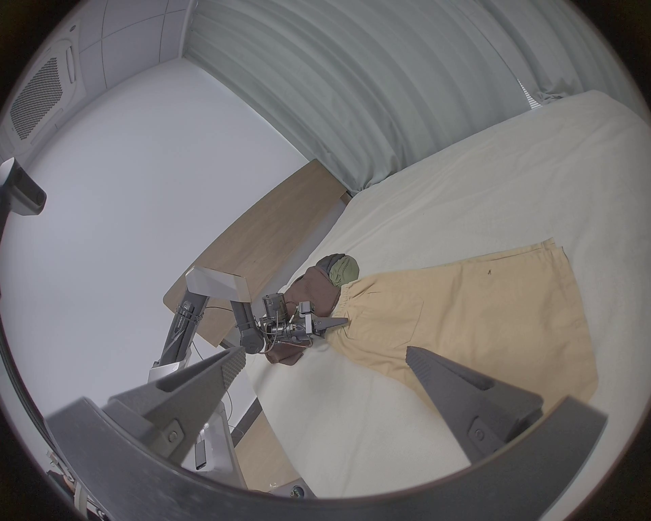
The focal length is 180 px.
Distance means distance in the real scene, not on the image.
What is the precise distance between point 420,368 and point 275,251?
3.499 feet

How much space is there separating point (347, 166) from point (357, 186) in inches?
7.52

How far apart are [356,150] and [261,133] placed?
80.6 centimetres

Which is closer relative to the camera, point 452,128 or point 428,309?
point 428,309

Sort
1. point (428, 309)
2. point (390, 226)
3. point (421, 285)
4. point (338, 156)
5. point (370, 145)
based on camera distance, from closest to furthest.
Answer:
point (428, 309), point (421, 285), point (390, 226), point (370, 145), point (338, 156)

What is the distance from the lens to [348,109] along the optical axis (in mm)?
957

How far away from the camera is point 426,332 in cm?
25.7

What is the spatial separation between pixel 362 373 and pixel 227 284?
0.34 metres

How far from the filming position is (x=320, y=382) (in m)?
0.35

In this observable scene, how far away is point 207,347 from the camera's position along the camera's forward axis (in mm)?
810

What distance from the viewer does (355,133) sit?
106.9cm

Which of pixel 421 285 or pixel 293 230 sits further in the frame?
pixel 293 230

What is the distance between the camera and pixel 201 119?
96.7cm

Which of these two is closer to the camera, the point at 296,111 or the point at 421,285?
the point at 421,285

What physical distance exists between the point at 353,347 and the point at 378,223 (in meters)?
0.55

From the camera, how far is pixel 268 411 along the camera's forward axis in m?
0.37

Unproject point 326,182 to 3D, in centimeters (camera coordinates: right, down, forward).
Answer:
(1.1, -64.4, 137.5)

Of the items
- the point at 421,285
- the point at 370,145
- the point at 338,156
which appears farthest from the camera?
the point at 338,156

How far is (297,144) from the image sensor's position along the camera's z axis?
1.32m

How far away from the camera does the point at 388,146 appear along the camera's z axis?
39.77 inches

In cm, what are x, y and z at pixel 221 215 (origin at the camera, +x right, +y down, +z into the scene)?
(-65.5, -29.3, 100.1)

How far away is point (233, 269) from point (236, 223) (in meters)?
0.28

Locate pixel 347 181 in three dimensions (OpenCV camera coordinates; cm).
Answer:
(19.3, -67.4, 141.2)
